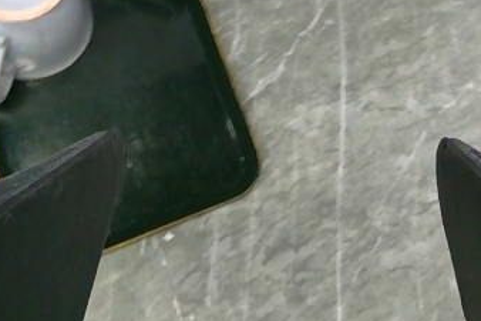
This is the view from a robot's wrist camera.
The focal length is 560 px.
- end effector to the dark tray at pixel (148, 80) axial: 20 centimeters
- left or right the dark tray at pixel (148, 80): left
